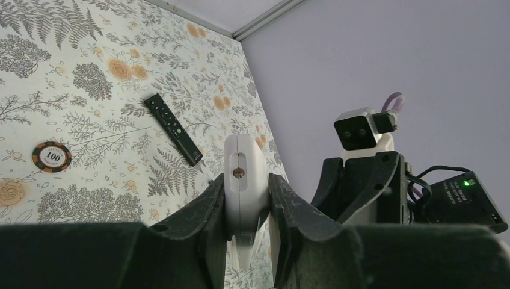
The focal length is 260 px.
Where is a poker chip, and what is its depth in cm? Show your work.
Position in the image: (52, 158)
Endpoints: (52, 142), (52, 172)
Size in the image = 172 - 142 = 30 px
True size ≈ 3.8 cm
Depth = focal length · true size / size in the image = 260 · 3.8 / 30 = 32.9 cm
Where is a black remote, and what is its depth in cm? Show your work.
Position in the image: (154, 103)
Endpoints: (150, 97), (198, 161)
Size in the image = √((198 - 150)² + (161 - 97)²) = 80 px
True size ≈ 14.8 cm
Depth = focal length · true size / size in the image = 260 · 14.8 / 80 = 48.1 cm
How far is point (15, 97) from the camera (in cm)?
30.9
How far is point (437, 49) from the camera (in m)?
0.66
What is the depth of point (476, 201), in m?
0.25
